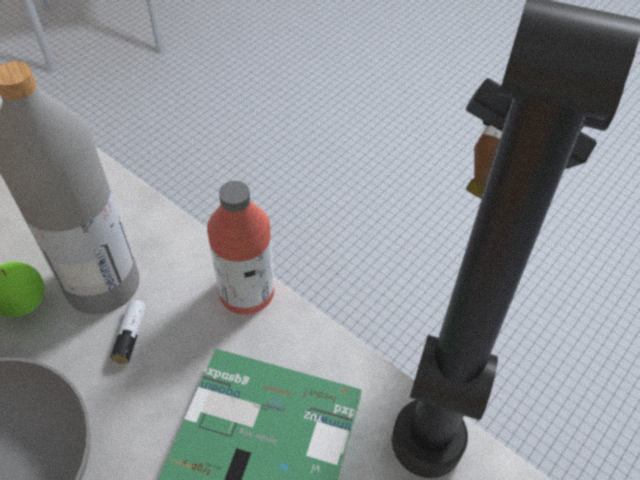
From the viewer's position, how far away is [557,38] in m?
0.350

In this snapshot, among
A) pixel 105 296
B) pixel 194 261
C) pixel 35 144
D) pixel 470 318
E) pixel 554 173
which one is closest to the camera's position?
pixel 554 173

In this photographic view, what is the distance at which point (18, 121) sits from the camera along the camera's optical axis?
1.865 ft

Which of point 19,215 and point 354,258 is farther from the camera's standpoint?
point 354,258

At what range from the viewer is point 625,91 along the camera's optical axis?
2.358m

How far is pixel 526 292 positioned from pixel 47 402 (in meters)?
1.433

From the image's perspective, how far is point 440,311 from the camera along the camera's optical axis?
1.801 m

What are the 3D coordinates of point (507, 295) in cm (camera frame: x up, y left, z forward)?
(-3.9, -13.2, 47.5)

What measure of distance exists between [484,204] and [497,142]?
1.265 feet

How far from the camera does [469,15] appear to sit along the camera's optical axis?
102.93 inches

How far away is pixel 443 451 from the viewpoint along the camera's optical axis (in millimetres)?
649

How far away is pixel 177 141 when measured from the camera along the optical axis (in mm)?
2169

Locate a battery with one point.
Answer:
(128, 332)

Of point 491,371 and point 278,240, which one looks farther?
point 278,240

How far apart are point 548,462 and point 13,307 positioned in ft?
4.177

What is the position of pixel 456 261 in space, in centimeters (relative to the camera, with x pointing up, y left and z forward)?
(-6.1, -38.6, 190.1)

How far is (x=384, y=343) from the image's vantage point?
5.706ft

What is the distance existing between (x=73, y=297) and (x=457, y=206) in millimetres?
1457
